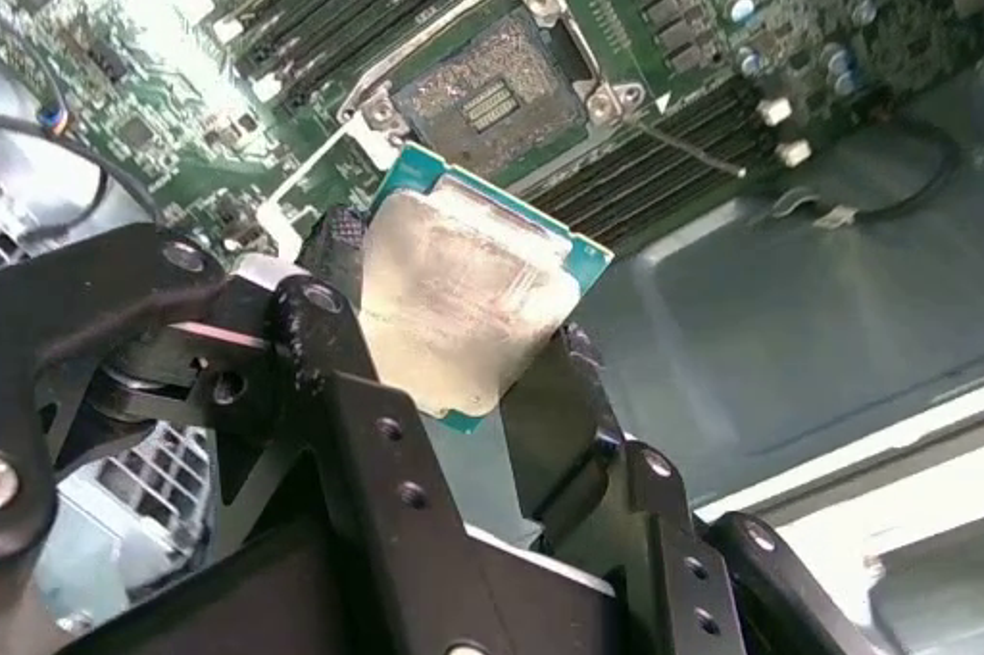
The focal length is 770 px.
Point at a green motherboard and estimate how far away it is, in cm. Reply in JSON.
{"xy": [216, 31], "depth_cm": 26.0}
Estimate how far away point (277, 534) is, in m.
0.08
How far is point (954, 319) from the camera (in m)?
0.22
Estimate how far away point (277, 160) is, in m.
0.31
